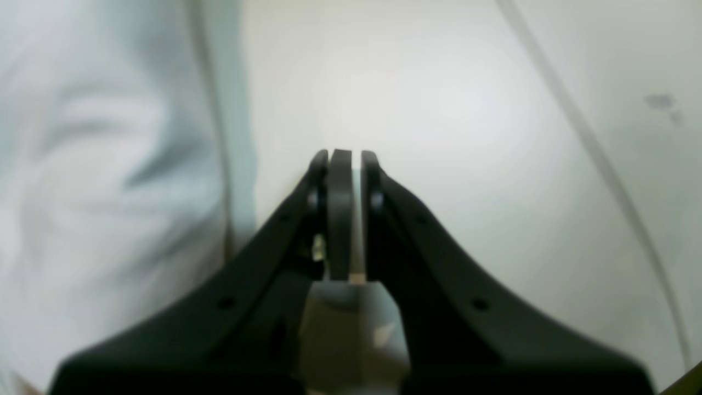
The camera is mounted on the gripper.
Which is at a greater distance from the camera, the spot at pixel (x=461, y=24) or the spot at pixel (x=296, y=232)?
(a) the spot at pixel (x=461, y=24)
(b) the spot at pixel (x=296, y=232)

a

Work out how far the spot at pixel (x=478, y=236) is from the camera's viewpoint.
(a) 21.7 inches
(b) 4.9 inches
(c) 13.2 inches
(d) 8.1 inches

b

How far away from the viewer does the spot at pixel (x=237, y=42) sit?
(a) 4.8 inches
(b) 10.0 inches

a

